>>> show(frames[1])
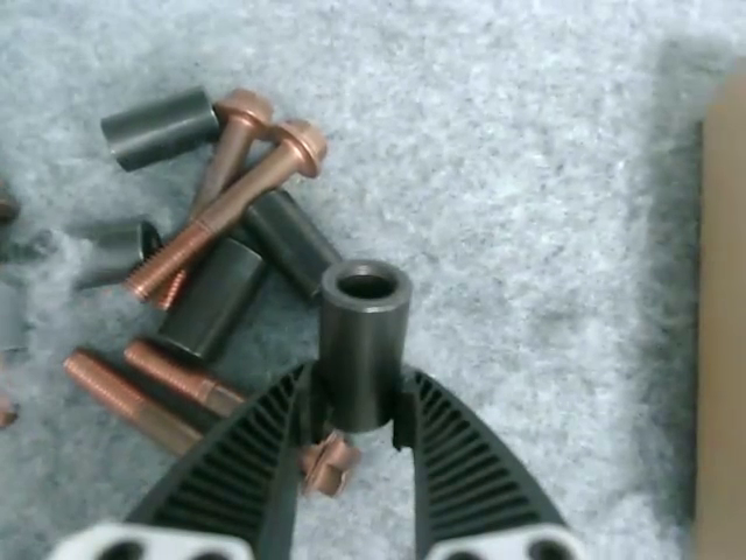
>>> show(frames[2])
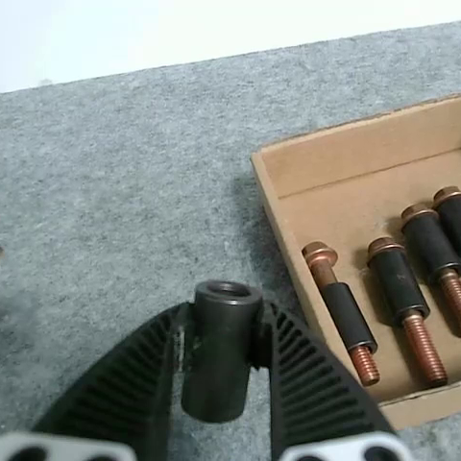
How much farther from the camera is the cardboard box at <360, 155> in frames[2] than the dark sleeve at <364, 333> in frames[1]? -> 15.7 cm
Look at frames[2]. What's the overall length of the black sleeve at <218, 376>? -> 4.0 cm
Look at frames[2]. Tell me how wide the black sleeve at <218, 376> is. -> 2.1 cm
